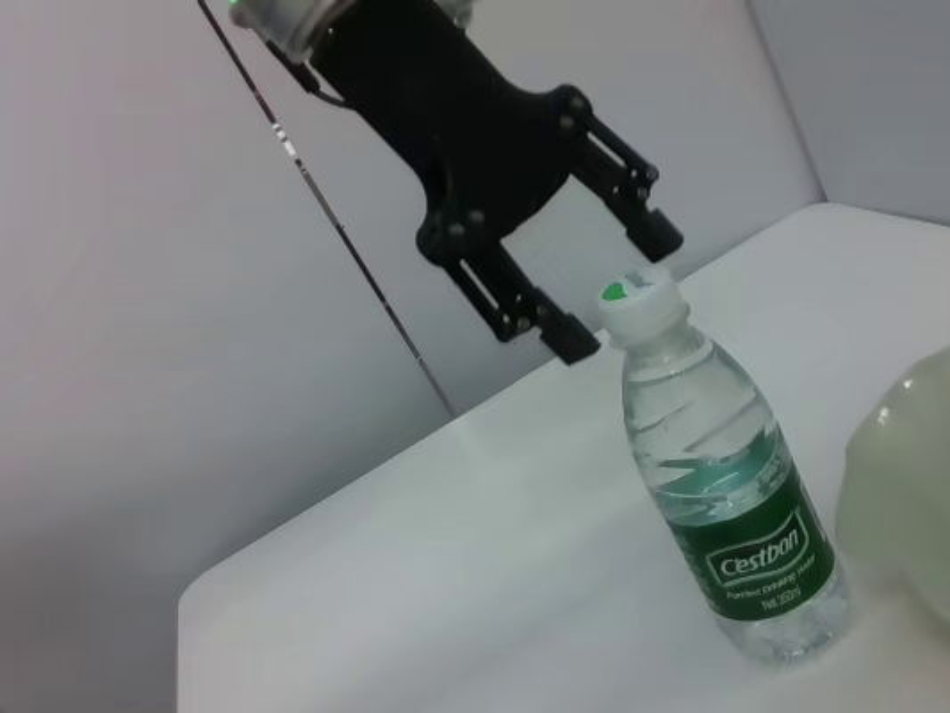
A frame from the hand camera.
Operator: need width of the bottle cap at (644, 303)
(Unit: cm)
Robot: 3.1 cm
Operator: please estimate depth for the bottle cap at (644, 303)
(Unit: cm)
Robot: 39.8 cm
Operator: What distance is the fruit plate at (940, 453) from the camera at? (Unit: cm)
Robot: 49.0 cm
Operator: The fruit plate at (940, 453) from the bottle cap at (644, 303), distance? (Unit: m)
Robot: 0.176 m
